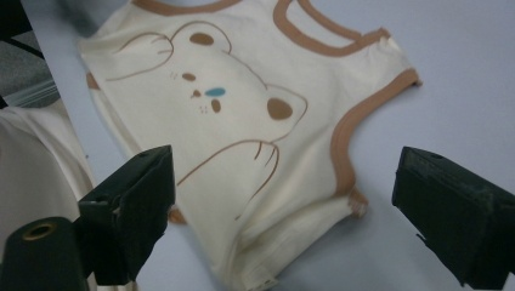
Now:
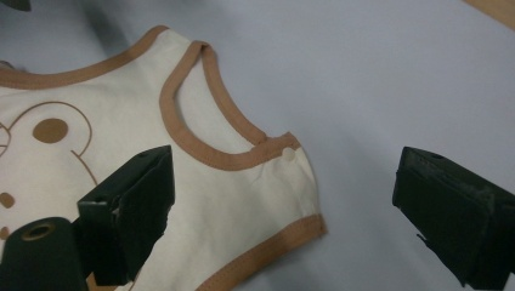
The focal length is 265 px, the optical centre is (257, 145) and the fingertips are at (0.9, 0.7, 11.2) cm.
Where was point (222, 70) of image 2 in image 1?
[313, 2]
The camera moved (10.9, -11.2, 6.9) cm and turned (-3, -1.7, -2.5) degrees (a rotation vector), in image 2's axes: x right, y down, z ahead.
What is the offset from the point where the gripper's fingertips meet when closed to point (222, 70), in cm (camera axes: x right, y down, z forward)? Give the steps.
Same point in image 1: (313, 2)
Lens distortion: small
With the camera's turn undone = (313, 2) rotated by (3, 1.7, 2.5) degrees = (330, -15)
Shift in x = 330 − 222 = 108 px
Pixels from centre = 330 − 257 = 73 px
Depth = (focal length × move right − pixels from centre × move ahead) / shift = (265 × 10.9 − 73 × 6.9) / 108 = (2888.5 − 503.7) / 108 = 2384.8 / 108 = 22.1 cm
Right of the camera = (x − centre x) × depth / focal length = (222 − 257) × 22.1 / 265 = -2.9 cm
Down from the camera = (y − centre y) × depth / focal length = (70 − 145) × 22.1 / 265 = -6.3 cm
From the fingertips = (right, down, depth) − fingertips = (-2.9, -6.3, 22.1) − (0.9, 0.7, 11.2) = (-3.8, -7.0, 10.9) cm
If I closed now, would that point be between the fingertips? no
